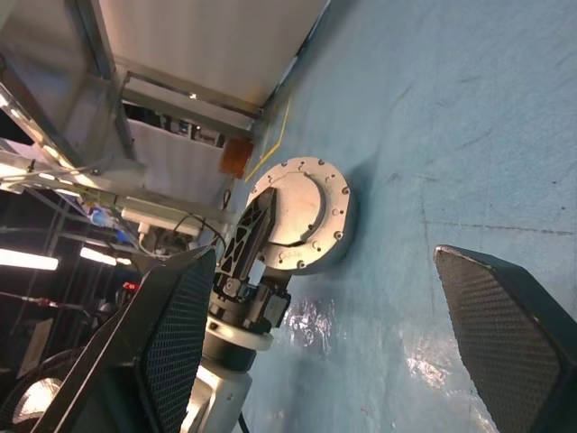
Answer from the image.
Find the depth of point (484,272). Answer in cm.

7.9 centimetres.

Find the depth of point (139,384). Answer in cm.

6.0 centimetres.

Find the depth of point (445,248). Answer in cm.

9.9 centimetres.

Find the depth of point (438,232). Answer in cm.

17.6 centimetres.

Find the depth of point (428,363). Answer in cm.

16.0 centimetres.

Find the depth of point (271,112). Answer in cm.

80.1 centimetres.

